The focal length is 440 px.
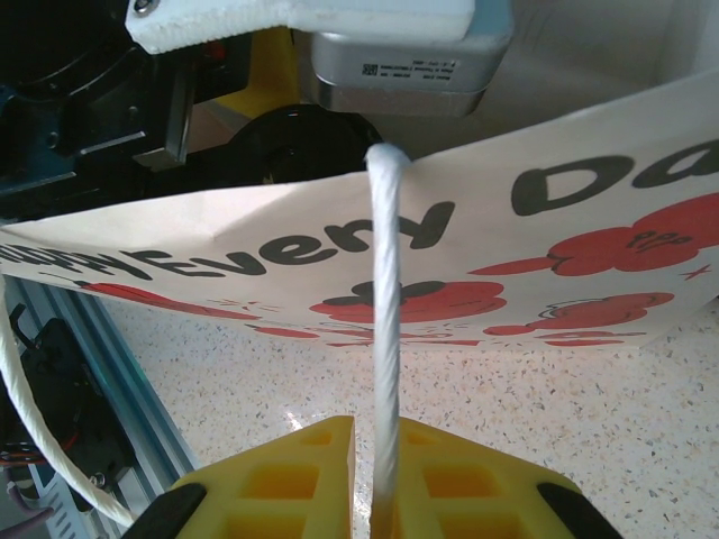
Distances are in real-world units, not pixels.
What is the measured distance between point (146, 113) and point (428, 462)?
88 millimetres

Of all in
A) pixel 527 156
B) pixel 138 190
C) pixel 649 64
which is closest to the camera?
pixel 527 156

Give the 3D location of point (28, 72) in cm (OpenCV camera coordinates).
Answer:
(-7.1, -4.3, 9.3)

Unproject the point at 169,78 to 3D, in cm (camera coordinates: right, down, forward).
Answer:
(-4.2, -4.3, 9.5)

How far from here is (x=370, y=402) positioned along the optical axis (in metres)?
0.318

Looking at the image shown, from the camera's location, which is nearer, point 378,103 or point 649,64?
point 378,103

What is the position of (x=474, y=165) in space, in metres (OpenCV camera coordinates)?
(0.015, -0.014, 0.057)

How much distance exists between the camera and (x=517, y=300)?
5.28 inches

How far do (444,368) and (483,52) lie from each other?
24.3cm

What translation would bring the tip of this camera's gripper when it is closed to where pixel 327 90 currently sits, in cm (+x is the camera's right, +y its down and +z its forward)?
(-0.9, -7.7, 0.8)

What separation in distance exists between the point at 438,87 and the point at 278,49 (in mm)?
95

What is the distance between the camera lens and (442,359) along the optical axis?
0.305m

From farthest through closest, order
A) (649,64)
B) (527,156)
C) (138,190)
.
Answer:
(649,64) → (138,190) → (527,156)

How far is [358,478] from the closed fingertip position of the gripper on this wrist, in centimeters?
24.0

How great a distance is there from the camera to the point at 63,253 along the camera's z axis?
9.4cm

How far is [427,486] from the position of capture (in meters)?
0.065

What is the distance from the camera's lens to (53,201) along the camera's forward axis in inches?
4.05

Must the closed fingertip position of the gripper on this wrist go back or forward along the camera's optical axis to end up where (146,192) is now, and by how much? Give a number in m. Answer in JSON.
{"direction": "forward", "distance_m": 0.021}

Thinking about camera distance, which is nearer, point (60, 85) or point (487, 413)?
point (60, 85)

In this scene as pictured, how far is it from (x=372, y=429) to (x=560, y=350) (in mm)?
138

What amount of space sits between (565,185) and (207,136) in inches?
7.96

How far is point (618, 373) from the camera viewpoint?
26.1 centimetres

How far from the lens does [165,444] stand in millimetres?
384

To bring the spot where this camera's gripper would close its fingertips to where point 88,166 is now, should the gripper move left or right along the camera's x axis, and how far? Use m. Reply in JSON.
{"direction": "left", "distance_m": 0.062}

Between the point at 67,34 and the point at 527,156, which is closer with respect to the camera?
the point at 527,156

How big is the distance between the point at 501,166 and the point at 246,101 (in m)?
0.163

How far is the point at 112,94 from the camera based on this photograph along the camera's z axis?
98 millimetres
